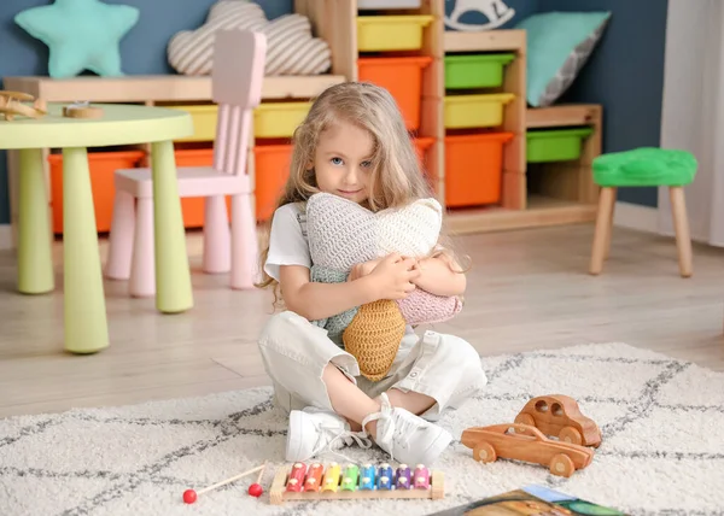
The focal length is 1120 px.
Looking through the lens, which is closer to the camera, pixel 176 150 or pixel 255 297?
pixel 255 297

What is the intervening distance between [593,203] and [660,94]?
0.49 meters

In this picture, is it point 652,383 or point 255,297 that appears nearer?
point 652,383

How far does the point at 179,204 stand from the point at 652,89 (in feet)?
6.36

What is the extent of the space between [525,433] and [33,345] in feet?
4.04

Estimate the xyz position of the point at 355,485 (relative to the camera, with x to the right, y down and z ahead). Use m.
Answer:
(-0.01, 0.31, 1.51)

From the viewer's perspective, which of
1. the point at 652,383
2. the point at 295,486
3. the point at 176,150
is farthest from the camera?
the point at 176,150

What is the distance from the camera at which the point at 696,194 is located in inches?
142

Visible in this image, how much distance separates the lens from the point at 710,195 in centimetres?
358

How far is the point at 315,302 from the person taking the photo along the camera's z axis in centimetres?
171

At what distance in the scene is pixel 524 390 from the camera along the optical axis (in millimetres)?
2037

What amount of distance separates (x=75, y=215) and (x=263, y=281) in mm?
613

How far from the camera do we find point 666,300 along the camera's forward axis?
9.32 ft

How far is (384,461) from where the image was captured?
1.68 m

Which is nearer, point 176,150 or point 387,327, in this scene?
point 387,327

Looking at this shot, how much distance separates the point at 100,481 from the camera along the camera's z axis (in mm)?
1591

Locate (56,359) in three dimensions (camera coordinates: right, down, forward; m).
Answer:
(-0.64, 0.21, 2.32)

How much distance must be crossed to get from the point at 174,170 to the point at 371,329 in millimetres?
1062

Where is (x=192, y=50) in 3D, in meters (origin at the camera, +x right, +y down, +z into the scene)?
(-0.55, -0.68, 3.65)

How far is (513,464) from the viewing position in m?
1.65

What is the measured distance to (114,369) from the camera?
2242 mm

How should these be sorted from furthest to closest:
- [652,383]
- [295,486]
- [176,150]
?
[176,150] → [652,383] → [295,486]

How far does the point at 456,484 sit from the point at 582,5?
2.97 m
